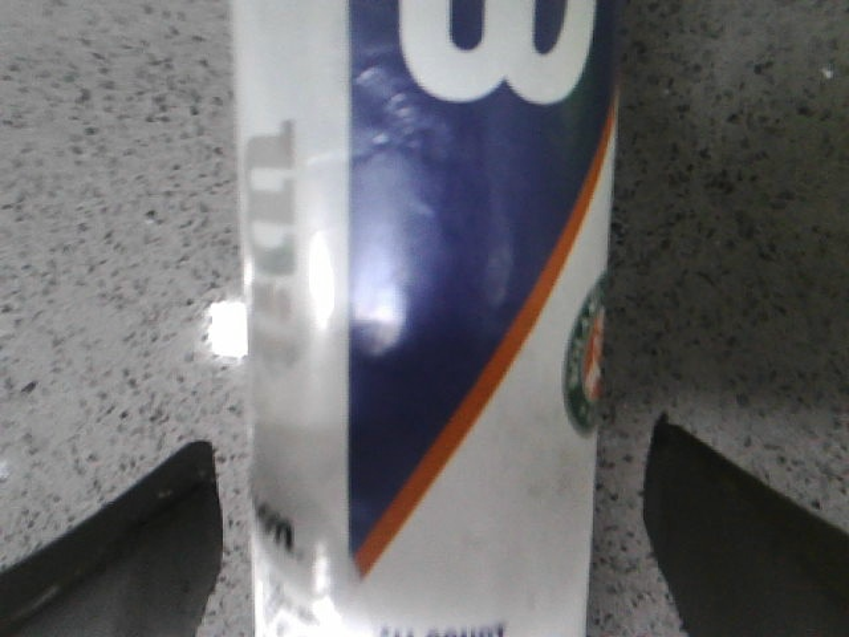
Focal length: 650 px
The can near (x=426, y=142) lies roughly 6.3 cm from the fingertips.
